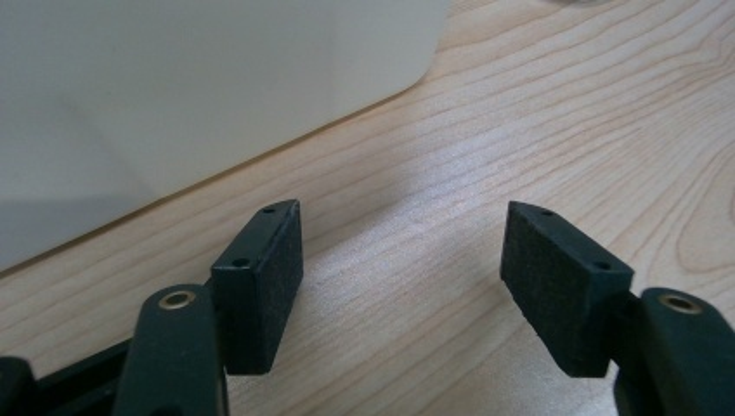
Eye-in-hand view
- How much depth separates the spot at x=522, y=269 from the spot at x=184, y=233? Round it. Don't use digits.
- two centimetres
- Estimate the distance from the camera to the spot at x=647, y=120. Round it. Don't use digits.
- fourteen centimetres
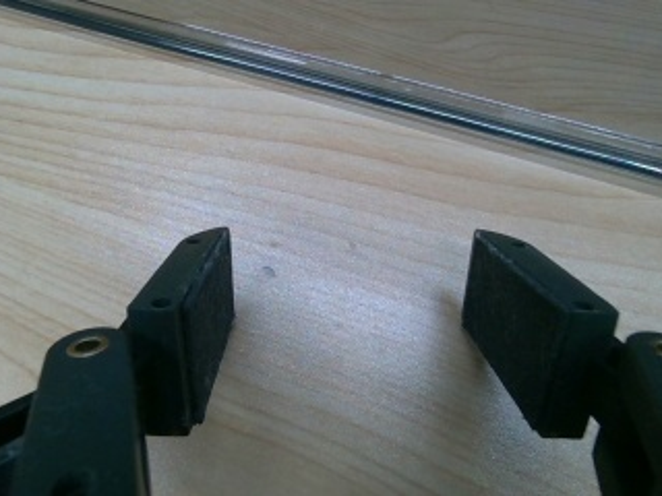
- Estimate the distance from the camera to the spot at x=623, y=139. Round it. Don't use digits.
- fourteen centimetres
